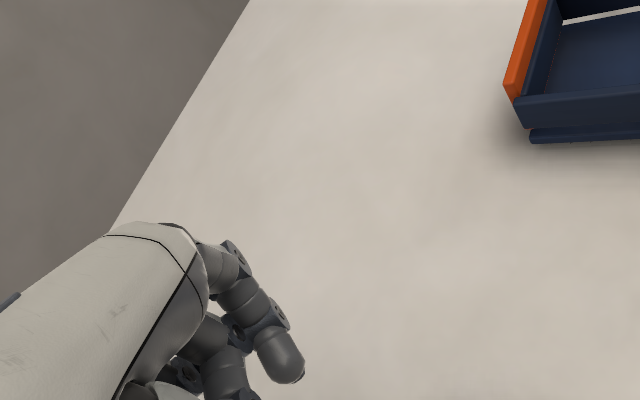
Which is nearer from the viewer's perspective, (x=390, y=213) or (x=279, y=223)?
(x=390, y=213)

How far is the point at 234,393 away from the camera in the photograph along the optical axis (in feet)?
0.526

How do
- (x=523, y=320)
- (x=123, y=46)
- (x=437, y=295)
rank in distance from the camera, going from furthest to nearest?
(x=123, y=46) → (x=437, y=295) → (x=523, y=320)

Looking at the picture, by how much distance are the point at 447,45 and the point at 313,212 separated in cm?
19.9

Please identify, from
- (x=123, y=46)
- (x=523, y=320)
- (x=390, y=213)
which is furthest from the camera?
(x=123, y=46)

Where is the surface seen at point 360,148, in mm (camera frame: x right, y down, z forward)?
(37, -47, 481)

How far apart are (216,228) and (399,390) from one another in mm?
275

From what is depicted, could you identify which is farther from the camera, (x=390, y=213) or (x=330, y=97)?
(x=330, y=97)

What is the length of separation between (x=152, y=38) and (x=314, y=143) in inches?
63.02

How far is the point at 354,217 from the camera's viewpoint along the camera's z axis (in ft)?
1.432

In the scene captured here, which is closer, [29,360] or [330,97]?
[29,360]

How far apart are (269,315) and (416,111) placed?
1.050ft

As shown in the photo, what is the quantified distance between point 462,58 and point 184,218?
0.332 metres

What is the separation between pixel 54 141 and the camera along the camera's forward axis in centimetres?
166.7

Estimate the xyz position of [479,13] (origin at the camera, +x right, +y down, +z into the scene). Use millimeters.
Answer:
(148, -173, 492)

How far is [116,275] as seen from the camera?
10.8 centimetres

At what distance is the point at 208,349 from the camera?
16.9 cm

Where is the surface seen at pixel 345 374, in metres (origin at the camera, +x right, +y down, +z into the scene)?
(0.017, 0.118, 0.358)

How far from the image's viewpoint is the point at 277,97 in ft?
2.024

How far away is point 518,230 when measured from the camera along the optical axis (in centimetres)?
34.5

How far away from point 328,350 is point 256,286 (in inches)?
8.17

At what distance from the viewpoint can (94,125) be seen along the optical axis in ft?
5.778

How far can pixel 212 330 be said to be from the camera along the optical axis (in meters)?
0.169
